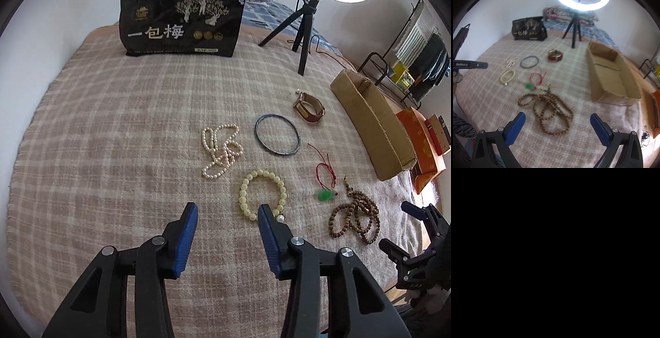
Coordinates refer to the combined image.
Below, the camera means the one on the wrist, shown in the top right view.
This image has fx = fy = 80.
**Find the depth of the open cardboard box at (610, 77). (in centimeters) Return JSON.**
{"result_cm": 24.4}

**What is the depth value of the surface at (592, 28)? (in centimeters) Return JSON.**
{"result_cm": 83.7}

**camera to the surface at (542, 83) distance pls
(in centimeters) Return JSON.**
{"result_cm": 22.0}

**For this image, determine the depth of the surface at (531, 101). (in centimeters) Return JSON.**
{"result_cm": 18.9}

**Tell me how far into the scene the surface at (599, 151) sits, measured from the camera. (in centimeters) Return JSON.**
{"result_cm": 12.5}

**Tell me which of the surface at (609, 143) and the surface at (602, 97) is more distant from the lens. Return JSON.**
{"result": "surface at (602, 97)"}

